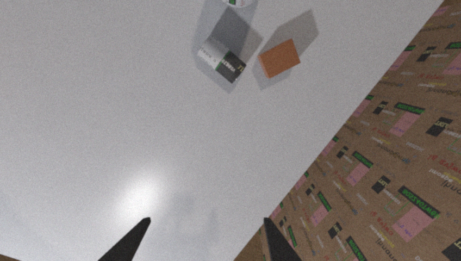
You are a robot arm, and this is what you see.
(1) Work out whether, in its camera frame, the gripper shifts up or down to point straight at the battery. Tell me briefly.
Solution: Camera frame says up.
(2) So is pixel [259, 100] left of the fingers, or right of them? Tell me briefly.
Solution: Right, that's it.
(3) Describe the move, relative to the hand, that would put the fingertips at the block. Tell me briefly.
Solution: Looks like 77 mm to the right, 95 mm up and 176 mm forward.
(4) Am I to the right of pixel [196, 213], meaning I should slide left? Yes or no?
Solution: Yes
(5) Check whether pixel [72, 213] lies right of the TCP. Yes or no?
Solution: No
(6) Up or down, going by the wrist camera, to point the end effector at pixel [259, 100]? Tell me briefly.
Solution: Go up.
(7) With 80 mm more along my pointing direction, would I still be short of the battery? Yes or no?
Solution: Yes
